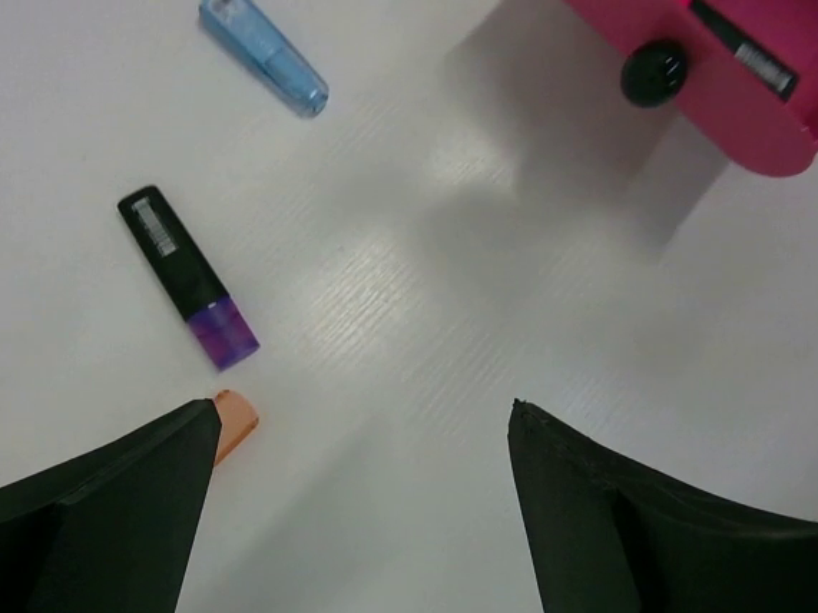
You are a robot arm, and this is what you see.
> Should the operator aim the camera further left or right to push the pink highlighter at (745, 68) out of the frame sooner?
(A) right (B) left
(B)
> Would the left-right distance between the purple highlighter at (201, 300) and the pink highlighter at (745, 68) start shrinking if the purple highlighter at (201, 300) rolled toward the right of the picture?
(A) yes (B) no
(A)
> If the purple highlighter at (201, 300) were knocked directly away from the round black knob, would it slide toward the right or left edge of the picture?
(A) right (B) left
(B)
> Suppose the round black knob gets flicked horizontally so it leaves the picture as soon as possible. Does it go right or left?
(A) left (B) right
(B)
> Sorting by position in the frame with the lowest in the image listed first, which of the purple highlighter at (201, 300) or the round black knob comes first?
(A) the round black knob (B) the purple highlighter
(B)
